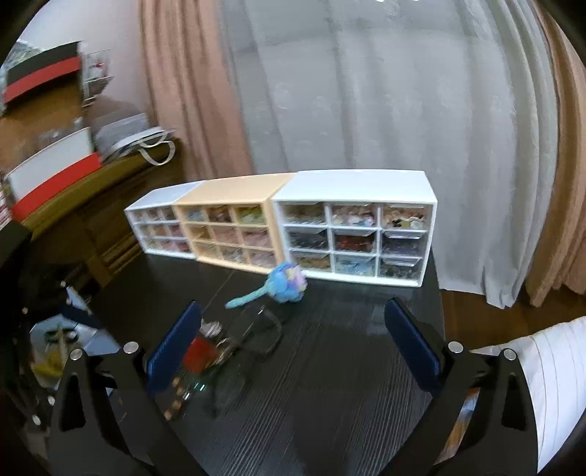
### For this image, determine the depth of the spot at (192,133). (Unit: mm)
Approximately 681 mm.

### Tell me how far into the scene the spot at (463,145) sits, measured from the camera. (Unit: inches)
Depth: 20.9 in.

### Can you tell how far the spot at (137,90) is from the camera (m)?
The spot at (137,90) sits about 0.737 m away.

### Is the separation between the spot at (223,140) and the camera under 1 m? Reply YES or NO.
YES

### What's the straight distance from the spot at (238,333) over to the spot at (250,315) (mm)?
Approximately 29 mm.

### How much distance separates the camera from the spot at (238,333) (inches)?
Somewhere near 9.4 in.

